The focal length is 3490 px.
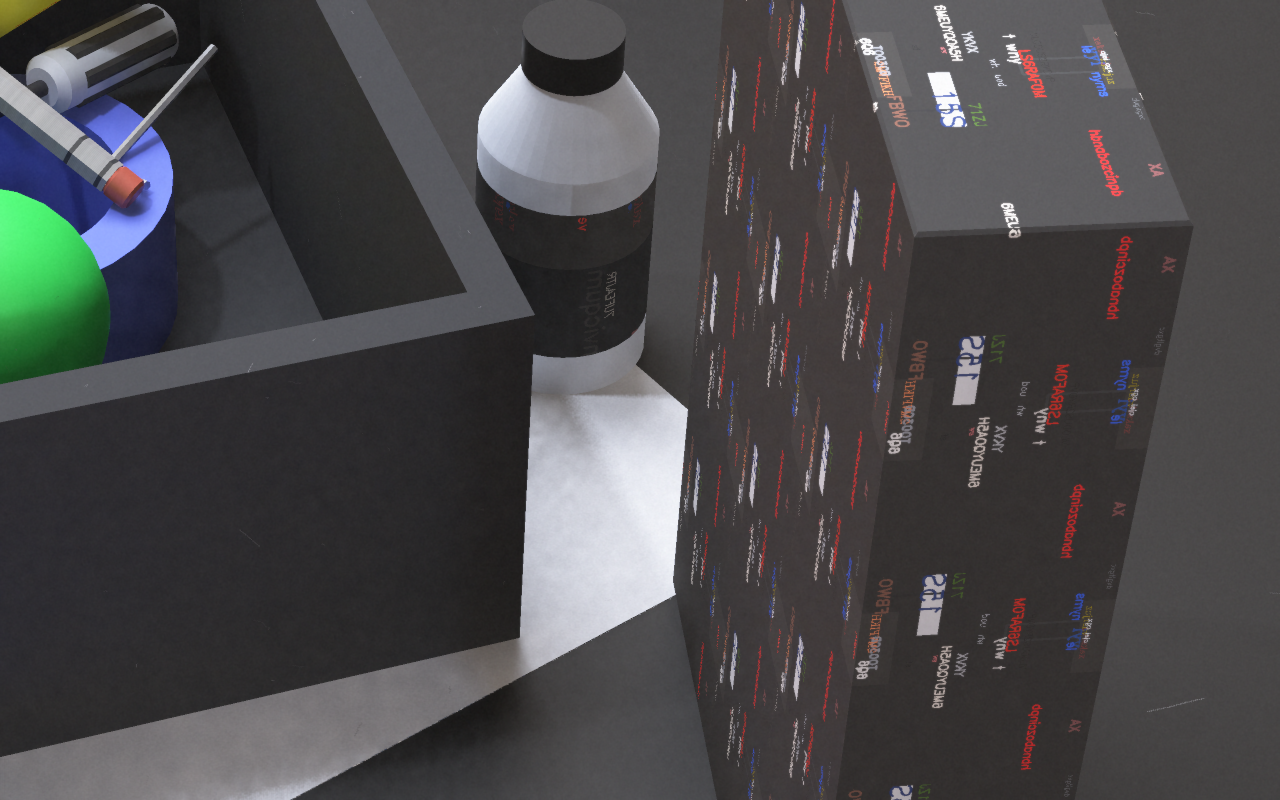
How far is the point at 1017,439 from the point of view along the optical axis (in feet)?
2.323

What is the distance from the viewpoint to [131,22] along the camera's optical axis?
1.083m

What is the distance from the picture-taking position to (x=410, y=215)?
0.953 m

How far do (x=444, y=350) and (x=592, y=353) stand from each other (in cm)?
15.7

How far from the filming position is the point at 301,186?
1.072 metres

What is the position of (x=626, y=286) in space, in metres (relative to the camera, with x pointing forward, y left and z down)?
(1.048, 0.004, -0.034)

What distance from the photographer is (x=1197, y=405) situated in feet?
3.541

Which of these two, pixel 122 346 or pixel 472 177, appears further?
pixel 472 177

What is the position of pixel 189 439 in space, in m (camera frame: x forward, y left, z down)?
(0.892, 0.115, 0.010)

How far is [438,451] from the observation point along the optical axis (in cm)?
92.8

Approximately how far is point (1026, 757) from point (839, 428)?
8.8 cm

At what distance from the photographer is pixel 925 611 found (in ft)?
2.423

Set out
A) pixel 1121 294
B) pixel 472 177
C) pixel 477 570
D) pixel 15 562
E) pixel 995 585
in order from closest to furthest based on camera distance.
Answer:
pixel 1121 294 < pixel 995 585 < pixel 15 562 < pixel 477 570 < pixel 472 177

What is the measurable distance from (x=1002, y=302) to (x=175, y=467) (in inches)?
11.38

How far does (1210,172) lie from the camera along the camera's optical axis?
1168 millimetres

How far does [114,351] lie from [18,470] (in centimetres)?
16.8

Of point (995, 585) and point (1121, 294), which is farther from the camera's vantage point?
point (995, 585)
